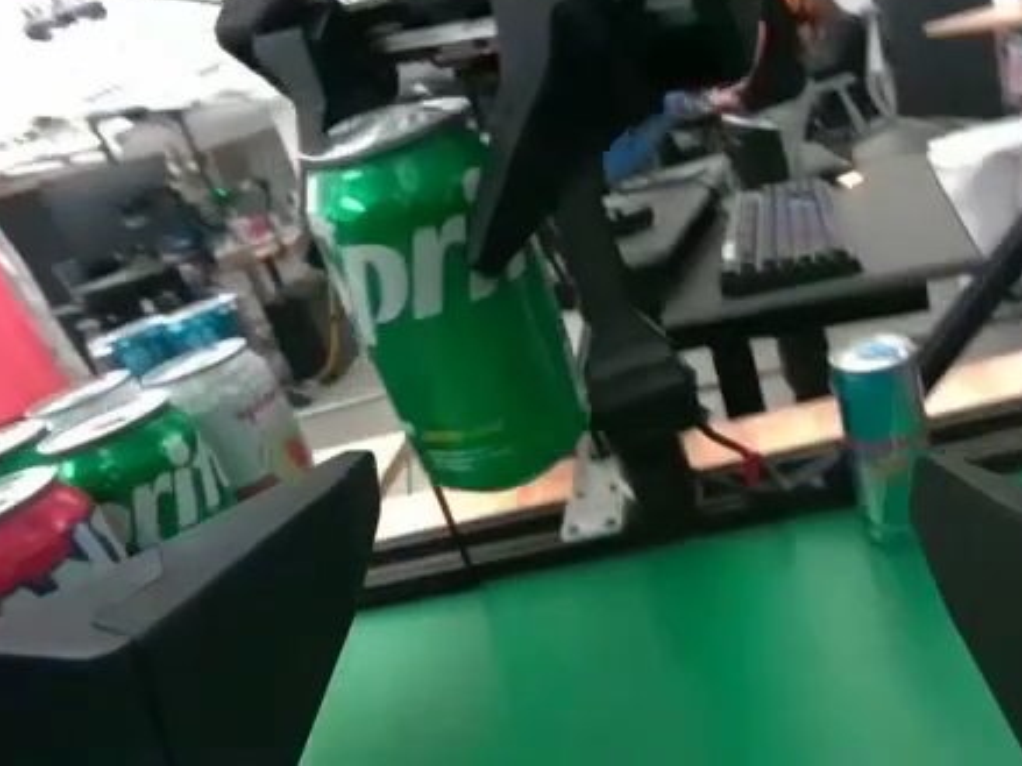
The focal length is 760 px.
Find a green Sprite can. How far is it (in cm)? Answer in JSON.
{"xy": [462, 334], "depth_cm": 22.7}
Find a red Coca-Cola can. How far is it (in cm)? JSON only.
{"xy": [17, 541], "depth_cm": 25.0}
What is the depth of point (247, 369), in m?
0.40
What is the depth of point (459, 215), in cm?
21.5
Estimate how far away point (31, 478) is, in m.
0.28
